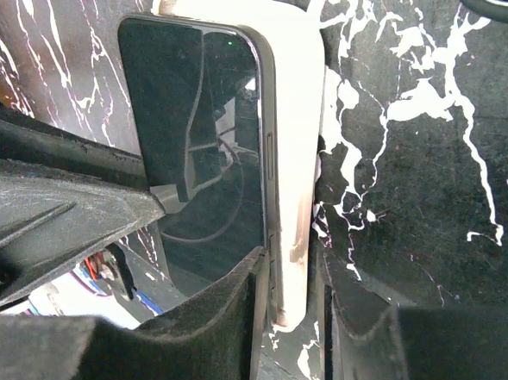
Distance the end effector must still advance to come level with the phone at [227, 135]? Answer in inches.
1 inch
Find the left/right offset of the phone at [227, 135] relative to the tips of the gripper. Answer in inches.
1 inch left
